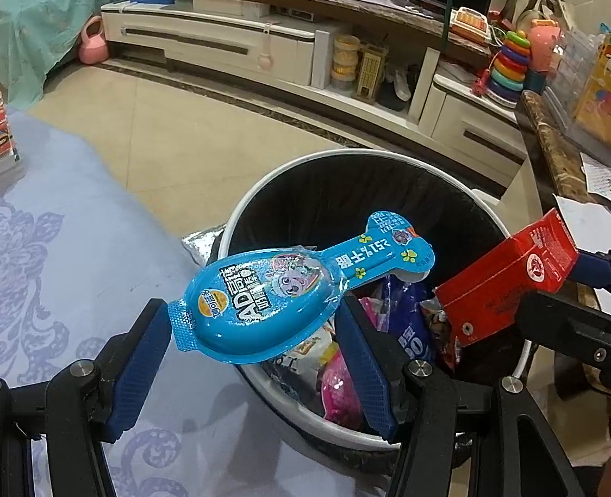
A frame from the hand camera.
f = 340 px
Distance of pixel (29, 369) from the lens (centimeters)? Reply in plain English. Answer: Relative to the camera, pixel (29, 369) sits at a depth of 12.8 centimeters.
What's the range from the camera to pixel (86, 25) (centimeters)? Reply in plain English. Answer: Pixel (86, 25) is at a depth of 112.0 centimeters.
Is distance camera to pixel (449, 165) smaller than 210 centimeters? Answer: Yep.
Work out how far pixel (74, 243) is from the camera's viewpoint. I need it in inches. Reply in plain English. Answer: Pixel (74, 243) appears at a camera distance of 7.1 inches.
